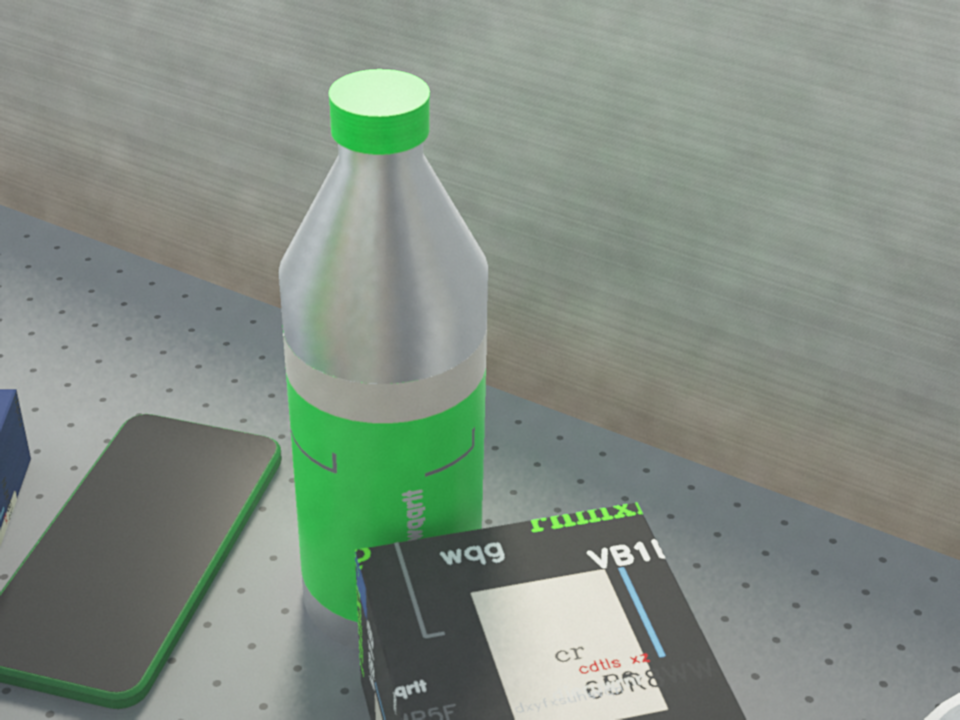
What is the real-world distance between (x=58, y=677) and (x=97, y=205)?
397mm

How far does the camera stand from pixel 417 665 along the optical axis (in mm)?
463

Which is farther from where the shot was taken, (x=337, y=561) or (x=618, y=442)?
(x=618, y=442)

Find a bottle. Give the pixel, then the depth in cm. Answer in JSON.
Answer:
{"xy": [381, 348], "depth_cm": 47.1}

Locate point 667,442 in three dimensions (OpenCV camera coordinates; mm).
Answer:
(91, 40, 739)

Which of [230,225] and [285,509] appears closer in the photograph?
[285,509]

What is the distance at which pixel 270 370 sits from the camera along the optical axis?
0.689 m

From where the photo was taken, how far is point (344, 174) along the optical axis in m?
0.462

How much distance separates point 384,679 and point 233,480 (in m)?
0.167

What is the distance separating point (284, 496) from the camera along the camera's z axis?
622mm

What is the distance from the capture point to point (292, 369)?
498mm

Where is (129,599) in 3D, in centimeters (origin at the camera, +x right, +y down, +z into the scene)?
(-13.0, 8.9, 56.3)

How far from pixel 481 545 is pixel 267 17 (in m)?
0.333

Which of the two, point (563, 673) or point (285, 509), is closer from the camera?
point (563, 673)

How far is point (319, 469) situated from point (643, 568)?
0.370 feet

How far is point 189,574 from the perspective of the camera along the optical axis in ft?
1.883

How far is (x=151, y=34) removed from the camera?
77.4 centimetres

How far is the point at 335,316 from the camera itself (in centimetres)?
46.8
